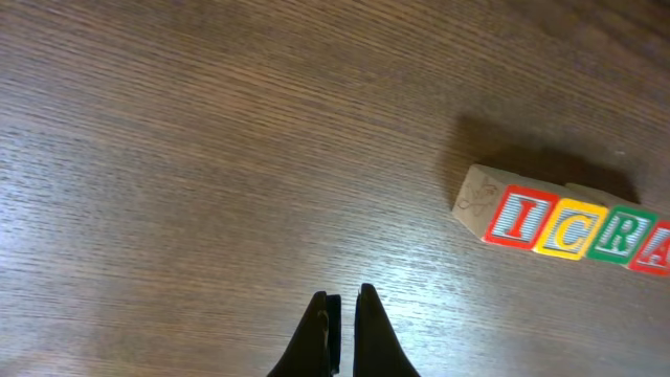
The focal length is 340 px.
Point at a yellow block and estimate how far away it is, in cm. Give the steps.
Position in the image: (576, 221)
Endpoints: (557, 256), (585, 202)
Size in pixels = √((585 - 557)² + (256 - 202)²) = 61 px
Real size ≈ 2.9 cm
Distance = focal length × real size / size in pixels = 340 × 2.9 / 61 = 16.2 cm
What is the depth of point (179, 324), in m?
0.184
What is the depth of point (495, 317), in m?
0.221
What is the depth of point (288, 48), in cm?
14.2
